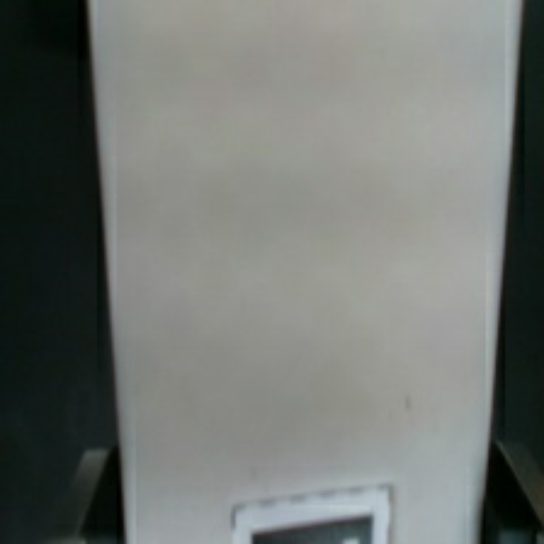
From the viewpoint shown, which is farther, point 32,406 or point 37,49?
point 32,406

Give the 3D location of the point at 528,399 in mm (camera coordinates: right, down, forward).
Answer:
(178, 52, 271)

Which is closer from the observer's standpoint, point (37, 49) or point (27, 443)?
point (37, 49)

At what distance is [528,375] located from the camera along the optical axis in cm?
26.8

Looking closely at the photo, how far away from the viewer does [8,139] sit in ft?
0.631

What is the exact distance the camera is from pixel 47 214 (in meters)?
0.200

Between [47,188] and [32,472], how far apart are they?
91 millimetres

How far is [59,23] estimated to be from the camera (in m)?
0.188

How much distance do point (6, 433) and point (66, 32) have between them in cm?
12.7

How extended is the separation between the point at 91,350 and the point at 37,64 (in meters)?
0.087

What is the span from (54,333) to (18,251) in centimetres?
3.0

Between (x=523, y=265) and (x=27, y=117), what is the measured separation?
0.977 feet

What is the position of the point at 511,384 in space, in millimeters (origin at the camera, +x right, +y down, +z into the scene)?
(162, 46, 266)

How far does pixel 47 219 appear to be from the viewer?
0.200 meters

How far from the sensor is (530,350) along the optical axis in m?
0.266

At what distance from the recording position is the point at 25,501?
0.217m

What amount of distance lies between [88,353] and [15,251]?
0.153ft

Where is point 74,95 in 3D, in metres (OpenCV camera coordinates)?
(-0.102, -0.049, 0.194)

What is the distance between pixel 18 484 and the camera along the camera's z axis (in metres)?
0.216

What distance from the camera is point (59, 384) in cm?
21.2
